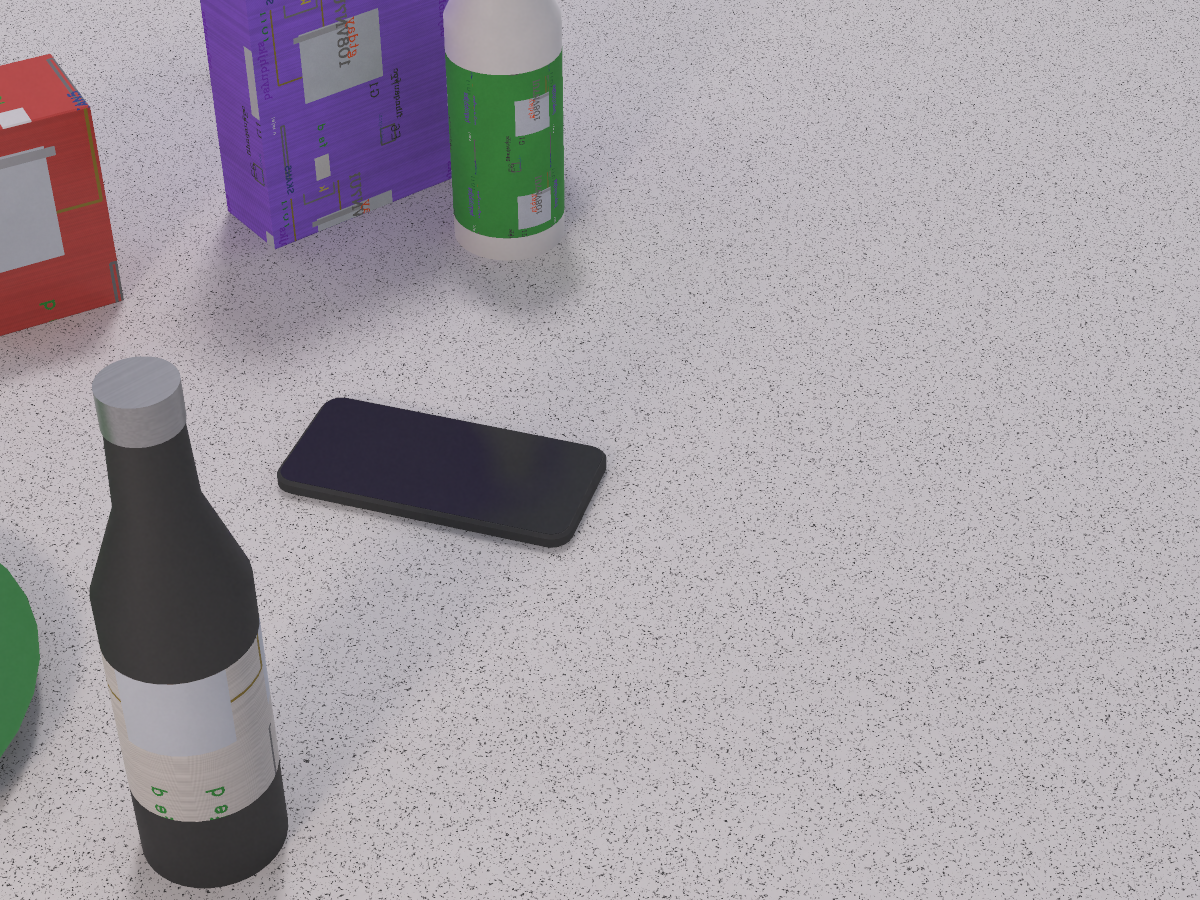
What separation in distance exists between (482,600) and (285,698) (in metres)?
0.105

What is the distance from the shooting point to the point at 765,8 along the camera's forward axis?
1433 mm

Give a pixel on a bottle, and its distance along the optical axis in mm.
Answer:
[181,645], 754 mm

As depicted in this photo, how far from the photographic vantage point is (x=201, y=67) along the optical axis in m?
1.369

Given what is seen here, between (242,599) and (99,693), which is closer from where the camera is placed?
(242,599)

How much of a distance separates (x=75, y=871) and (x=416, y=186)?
52.7 cm

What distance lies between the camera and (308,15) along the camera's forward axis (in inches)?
44.55

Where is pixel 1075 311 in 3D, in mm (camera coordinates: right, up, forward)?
(262, 76, 1150)

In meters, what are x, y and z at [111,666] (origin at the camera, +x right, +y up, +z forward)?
(-0.181, -0.080, 0.773)

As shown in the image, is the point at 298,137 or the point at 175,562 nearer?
the point at 175,562

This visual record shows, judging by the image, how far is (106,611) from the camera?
0.756 metres

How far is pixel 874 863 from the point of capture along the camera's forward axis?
84.7 centimetres

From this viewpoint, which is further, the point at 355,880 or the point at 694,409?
the point at 694,409

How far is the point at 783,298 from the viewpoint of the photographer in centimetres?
116.1

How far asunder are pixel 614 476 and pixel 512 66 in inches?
9.30

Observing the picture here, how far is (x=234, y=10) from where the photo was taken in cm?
111.6

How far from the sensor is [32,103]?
108.5cm

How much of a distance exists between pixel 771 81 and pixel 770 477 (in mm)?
404
